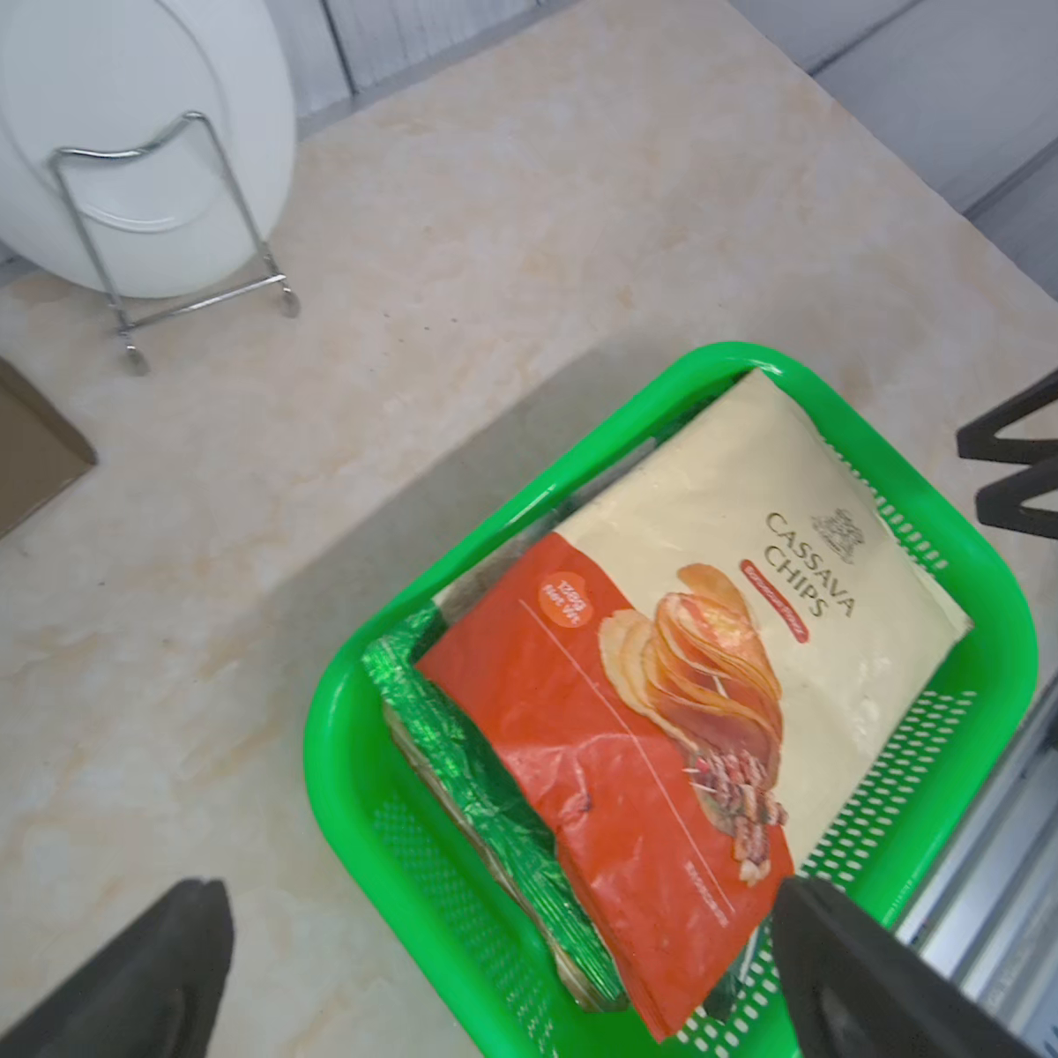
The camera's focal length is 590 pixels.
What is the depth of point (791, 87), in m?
0.597
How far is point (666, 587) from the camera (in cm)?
29.9
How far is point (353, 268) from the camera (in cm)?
45.7
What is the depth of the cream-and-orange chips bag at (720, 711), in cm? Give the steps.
Actual span ≈ 18.8 cm
Opposite edges: (568, 519), (820, 837)
Span in pixels = √((820 − 568)² + (837 − 519)²) = 406 px
Depth = focal length × actual span / span in pixels = 590 × 18.8 / 406 = 27.3 cm
